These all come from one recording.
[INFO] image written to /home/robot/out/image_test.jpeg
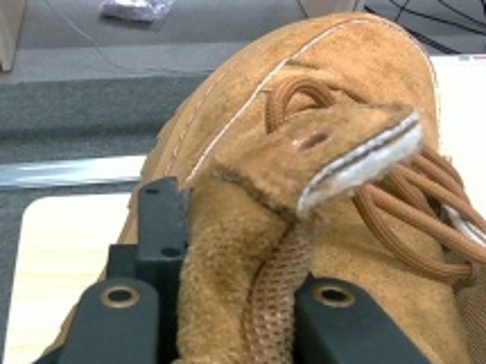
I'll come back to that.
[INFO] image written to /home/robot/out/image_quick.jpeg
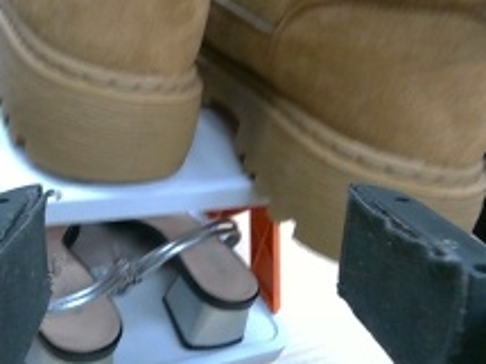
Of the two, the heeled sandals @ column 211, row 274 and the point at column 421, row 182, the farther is the heeled sandals @ column 211, row 274.
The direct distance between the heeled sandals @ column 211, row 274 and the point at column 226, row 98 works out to 0.14 m.
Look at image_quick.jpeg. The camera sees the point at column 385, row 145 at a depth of 0.20 m.
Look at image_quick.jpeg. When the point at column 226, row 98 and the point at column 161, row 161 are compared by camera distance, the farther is the point at column 226, row 98.
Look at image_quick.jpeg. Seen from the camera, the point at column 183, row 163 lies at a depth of 0.24 m.
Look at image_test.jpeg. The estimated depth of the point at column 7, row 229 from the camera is 1.15 m.
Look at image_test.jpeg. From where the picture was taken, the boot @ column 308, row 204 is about 0.08 m away.
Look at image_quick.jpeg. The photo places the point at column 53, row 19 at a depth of 0.18 m.
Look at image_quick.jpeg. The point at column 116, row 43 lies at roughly 0.18 m from the camera.
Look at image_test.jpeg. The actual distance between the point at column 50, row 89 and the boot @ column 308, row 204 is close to 1.61 m.
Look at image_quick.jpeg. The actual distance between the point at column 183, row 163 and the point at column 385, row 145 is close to 0.09 m.
